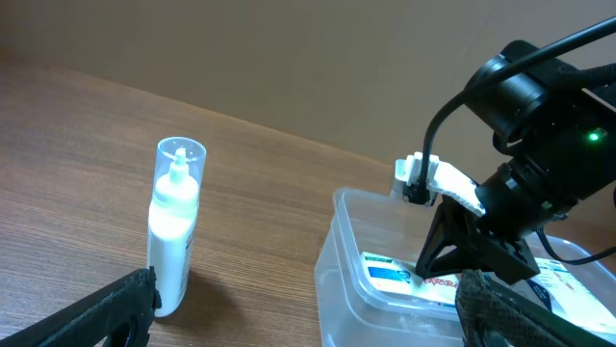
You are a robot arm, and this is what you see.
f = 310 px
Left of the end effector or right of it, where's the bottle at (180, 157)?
Left.

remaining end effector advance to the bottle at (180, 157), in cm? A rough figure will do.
11 cm.

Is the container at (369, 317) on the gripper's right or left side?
Right.

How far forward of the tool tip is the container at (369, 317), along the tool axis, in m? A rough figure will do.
0.07 m.

